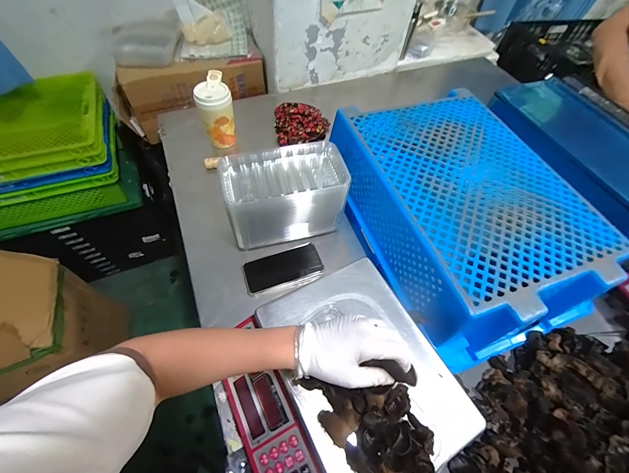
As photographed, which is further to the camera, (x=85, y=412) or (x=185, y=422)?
(x=185, y=422)

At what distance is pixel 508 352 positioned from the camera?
0.54 meters

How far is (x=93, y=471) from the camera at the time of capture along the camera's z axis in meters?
0.20

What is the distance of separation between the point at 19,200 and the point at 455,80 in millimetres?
1718

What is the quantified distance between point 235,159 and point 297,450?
492mm

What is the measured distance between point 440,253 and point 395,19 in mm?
894

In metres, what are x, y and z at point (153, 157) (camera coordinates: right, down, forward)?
(-0.630, -0.307, 1.116)

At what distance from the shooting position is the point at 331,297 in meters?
0.47

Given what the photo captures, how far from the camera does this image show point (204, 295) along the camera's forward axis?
0.57 meters

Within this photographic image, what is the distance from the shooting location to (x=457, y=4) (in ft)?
4.33

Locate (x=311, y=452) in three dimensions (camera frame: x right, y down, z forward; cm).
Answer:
(-0.4, 28.4, 37.6)

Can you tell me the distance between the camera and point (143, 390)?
0.897 feet

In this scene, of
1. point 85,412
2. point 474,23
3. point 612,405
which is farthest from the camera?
point 474,23

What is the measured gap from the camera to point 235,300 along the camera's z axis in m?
0.56

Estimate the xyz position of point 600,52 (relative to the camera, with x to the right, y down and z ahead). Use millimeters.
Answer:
(865, -553, 864)

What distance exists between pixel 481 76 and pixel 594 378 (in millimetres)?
1287

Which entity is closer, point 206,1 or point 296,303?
point 296,303

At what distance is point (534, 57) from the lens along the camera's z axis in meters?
1.29

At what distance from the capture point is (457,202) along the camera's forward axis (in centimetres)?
52.8

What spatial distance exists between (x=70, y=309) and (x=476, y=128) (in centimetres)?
123.0

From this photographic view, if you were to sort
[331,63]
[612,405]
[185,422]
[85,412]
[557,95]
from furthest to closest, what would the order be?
[185,422]
[331,63]
[557,95]
[612,405]
[85,412]

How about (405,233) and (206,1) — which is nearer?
(405,233)

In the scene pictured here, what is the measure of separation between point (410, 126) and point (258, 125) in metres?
0.60
